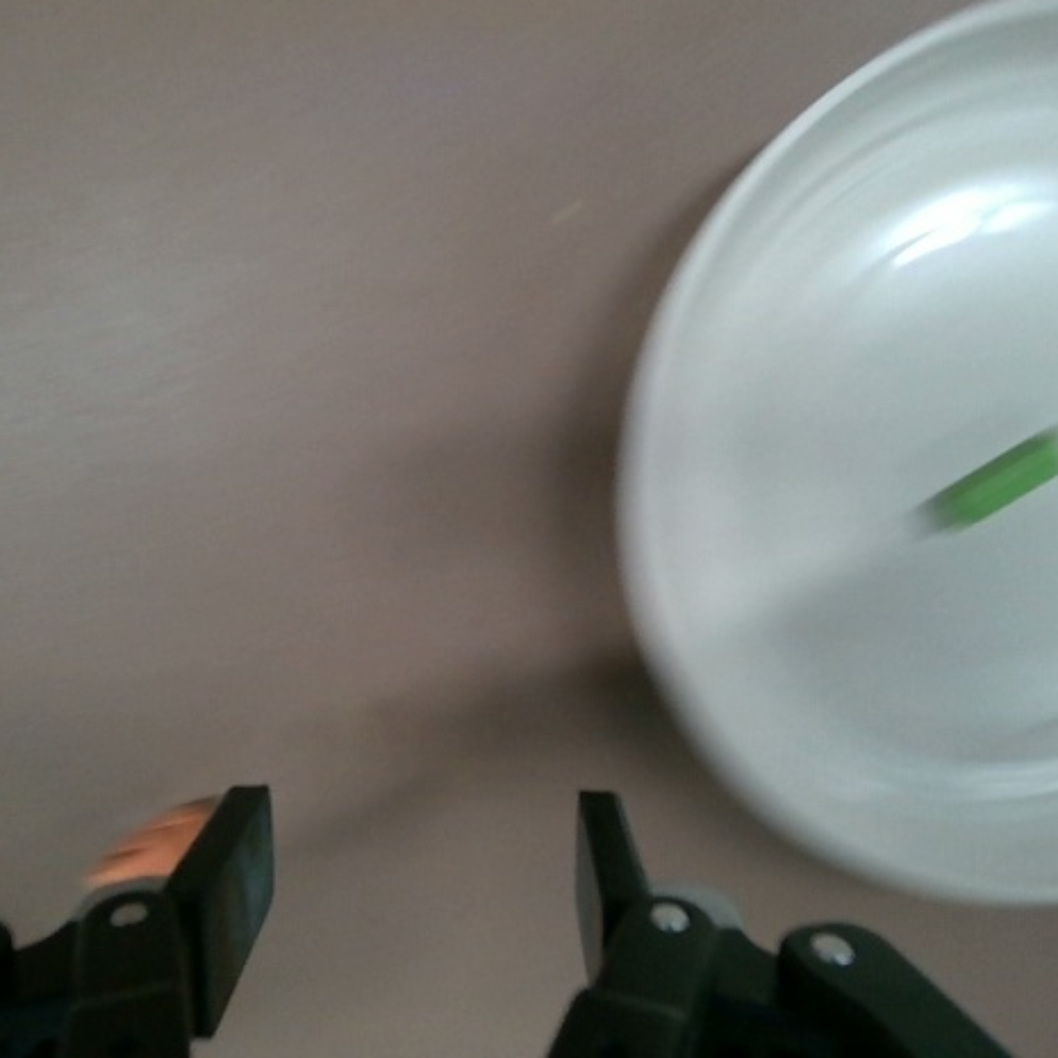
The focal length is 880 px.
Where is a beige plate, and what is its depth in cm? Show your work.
Position in the image: (777, 651)
Edge pixels: (913, 37), (913, 888)
Span in the image = 888 − 37 = 851 px
True span ≈ 18.9 cm
Depth = focal length × true span / span in the image = 880 × 18.9 / 851 = 19.5 cm
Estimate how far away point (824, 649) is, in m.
0.214
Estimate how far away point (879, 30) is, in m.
0.200
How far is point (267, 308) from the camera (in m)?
0.208
